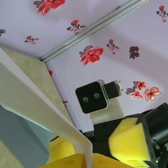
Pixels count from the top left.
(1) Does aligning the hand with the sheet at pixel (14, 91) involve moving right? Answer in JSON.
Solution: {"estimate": false}
